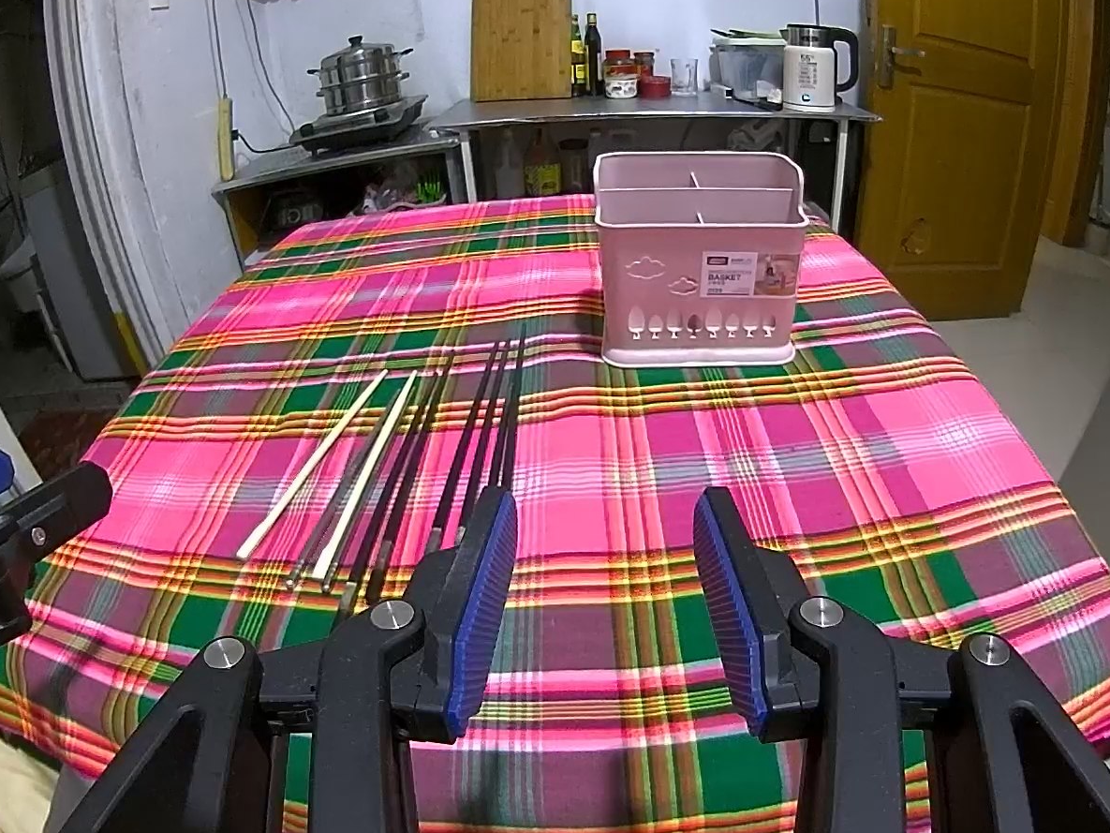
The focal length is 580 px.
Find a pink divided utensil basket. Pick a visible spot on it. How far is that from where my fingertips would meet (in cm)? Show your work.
Where the fingertips would meet: pixel (606, 521), depth ~ 12.9 cm
Pink divided utensil basket: pixel (700, 232), depth ~ 37.5 cm
Ahead = object depth - fingertip depth = 37.5 - 12.9 = 24.6 cm
Right of the fingertips ~ 6.5 cm
Down from the fingertips ~ -12.3 cm
Straight-line distance = sqrt(ahead**2 + right**2 + down**2) = sqrt(24.6**2 + 6.5**2 + (-12.3)**2) = 28.3 cm
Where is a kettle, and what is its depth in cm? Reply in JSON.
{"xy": [809, 72], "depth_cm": 129.6}
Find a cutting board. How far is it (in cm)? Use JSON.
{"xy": [523, 8], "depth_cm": 153.7}
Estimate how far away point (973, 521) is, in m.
0.280
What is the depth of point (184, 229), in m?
1.216
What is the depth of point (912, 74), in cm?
136.1
